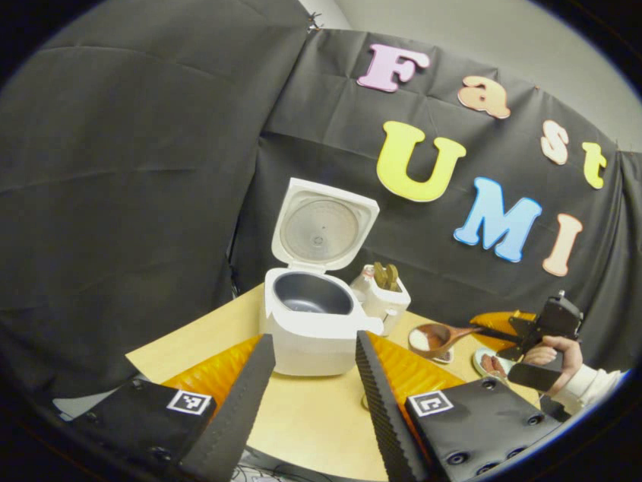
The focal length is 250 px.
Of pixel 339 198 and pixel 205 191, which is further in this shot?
pixel 205 191

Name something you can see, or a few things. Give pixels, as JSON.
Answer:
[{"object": "open rice cooker", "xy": [311, 312]}]

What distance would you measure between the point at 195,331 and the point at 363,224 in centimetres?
55.6

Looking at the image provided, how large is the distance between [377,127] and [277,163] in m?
0.48

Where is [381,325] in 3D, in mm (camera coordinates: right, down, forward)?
(134, 212, 491)

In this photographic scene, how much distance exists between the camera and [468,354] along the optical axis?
72.2cm

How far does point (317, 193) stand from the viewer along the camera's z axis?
576 millimetres

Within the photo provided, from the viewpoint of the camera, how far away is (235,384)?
0.278 feet

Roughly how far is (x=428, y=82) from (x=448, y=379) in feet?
3.89

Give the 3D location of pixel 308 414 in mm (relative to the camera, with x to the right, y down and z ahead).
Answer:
(-25, 427, 394)

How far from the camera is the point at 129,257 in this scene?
2.056 feet

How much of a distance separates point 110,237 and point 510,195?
147.8 cm

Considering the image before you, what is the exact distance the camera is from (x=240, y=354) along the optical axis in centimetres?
11.3

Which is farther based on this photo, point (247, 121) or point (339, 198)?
point (247, 121)

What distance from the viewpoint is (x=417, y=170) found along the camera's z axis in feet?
2.92

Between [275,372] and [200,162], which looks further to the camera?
[200,162]

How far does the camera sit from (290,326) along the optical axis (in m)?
0.41

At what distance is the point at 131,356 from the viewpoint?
343 mm
